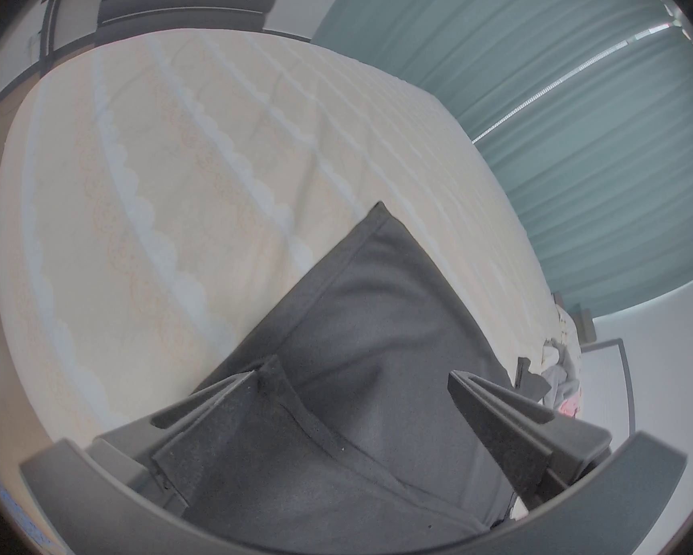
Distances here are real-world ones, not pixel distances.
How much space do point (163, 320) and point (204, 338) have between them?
0.024 m

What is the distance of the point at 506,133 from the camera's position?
91.1cm

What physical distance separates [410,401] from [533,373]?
48.2cm

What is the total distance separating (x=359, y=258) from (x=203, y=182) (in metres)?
0.125

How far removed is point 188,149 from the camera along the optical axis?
115mm

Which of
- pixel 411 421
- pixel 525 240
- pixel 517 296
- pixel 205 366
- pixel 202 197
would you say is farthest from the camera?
pixel 525 240

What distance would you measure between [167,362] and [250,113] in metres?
0.211

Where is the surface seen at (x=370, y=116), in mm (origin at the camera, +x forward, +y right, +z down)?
(281, 36, -256)

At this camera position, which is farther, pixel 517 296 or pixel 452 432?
pixel 517 296

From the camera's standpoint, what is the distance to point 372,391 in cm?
13.4

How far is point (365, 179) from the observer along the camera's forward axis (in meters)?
0.211

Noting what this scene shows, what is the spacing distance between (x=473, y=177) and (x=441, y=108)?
592 millimetres

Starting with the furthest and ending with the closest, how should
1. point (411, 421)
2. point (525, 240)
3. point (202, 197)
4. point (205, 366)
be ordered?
1. point (525, 240)
2. point (411, 421)
3. point (202, 197)
4. point (205, 366)

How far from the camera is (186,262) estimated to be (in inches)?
3.94

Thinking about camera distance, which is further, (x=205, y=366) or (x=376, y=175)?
(x=376, y=175)

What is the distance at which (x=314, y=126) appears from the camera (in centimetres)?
19.6

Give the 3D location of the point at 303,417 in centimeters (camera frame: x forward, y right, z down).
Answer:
(10.3, -2.5, 7.8)

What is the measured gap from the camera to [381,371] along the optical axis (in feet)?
0.467

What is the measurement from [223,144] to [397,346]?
21.0 cm

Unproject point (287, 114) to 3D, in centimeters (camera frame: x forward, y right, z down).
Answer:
(18.2, -6.3, -17.2)

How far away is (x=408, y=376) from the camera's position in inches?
6.10

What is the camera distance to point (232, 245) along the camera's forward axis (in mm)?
118

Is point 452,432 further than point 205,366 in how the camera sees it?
Yes
